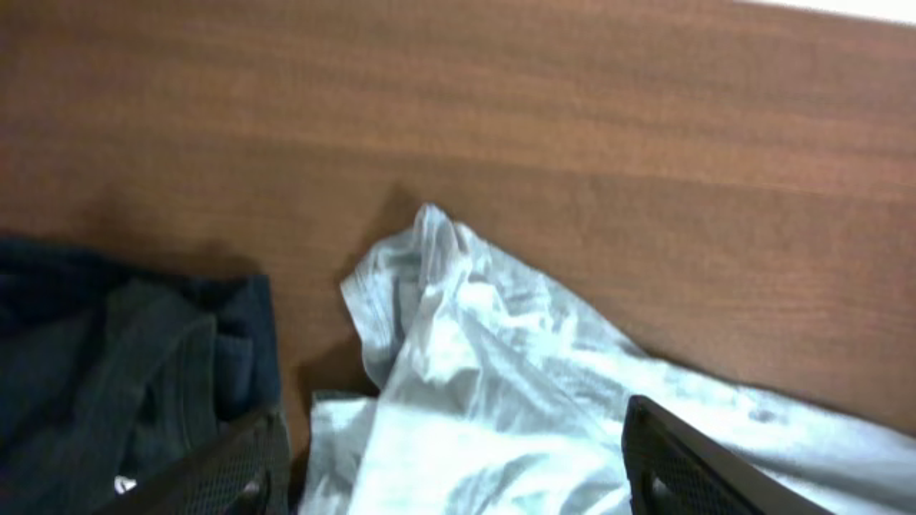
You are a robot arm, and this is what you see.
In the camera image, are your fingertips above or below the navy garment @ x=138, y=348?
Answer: below
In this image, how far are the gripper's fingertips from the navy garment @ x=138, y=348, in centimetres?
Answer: 18.7cm
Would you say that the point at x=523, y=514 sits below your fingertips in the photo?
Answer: yes
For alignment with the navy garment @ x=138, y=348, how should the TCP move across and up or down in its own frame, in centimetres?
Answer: left 14.7cm / down 5.8cm
